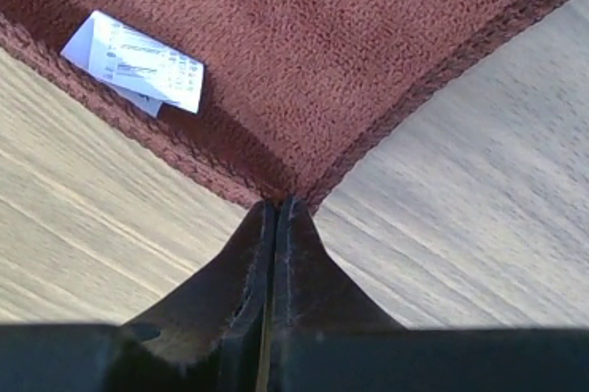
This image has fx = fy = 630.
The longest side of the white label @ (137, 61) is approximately 32 millimetres.
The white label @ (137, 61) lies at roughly 143 millimetres from the camera.
